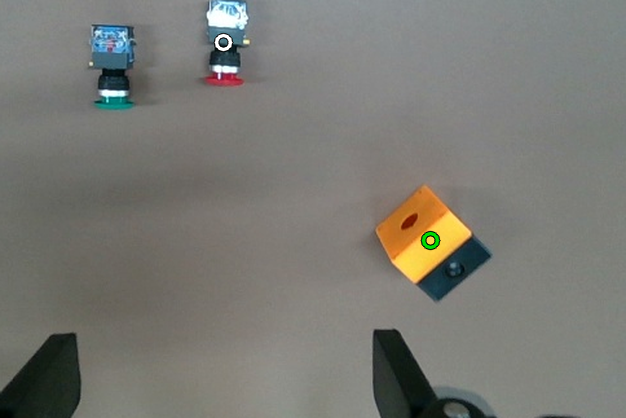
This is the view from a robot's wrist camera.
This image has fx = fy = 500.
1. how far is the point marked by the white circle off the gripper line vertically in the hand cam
Up: 13.0 cm
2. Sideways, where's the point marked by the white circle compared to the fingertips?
Left: 1.9 cm
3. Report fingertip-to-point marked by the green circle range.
Approximately 33.9 cm
